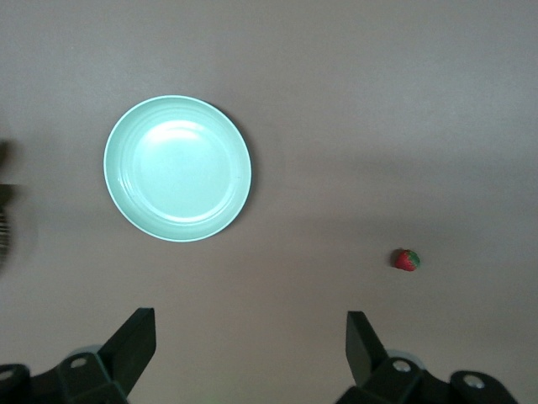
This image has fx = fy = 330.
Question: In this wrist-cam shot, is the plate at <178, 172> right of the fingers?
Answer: No

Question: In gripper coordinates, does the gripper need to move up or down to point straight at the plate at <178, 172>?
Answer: Go up.

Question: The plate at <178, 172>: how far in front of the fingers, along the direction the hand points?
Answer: Estimated 33.9 cm.

